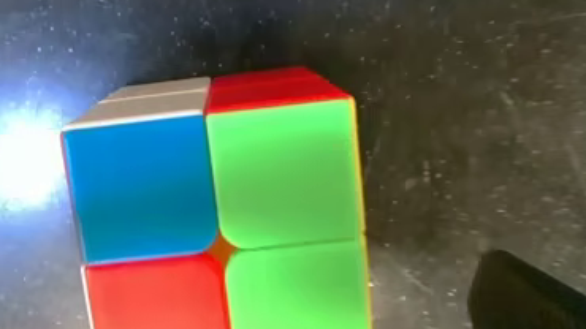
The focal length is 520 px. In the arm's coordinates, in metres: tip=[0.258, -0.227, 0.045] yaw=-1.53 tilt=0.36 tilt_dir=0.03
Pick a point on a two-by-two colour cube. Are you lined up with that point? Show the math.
Two-by-two colour cube: pixel (216, 231)
Spot straight below the gripper: (226, 253)
Offset right in the picture ≈ -0.002 m
Offset up in the picture ≈ 0.009 m
Picture right, in the arm's axes = (cos(yaw), sin(yaw)) = (cos(-1.53), sin(-1.53)) = (0.041, -0.999)
Picture up, in the arm's axes = (-sin(yaw), cos(yaw)) = (0.999, 0.041)
Move = offset right · picture right + offset up · picture up = -0.002 · (0.041, -0.999) + 0.009 · (0.999, 0.041) = (0.009, 0.002) m
Target = tip + move = (0.258, -0.227) + (0.009, 0.002) = (0.267, -0.225) m
Length of the move = √(0.009² + 0.002²) = 0.009 m
Lined up (within 0.02 m)? 0.009 < 0.02, so yes
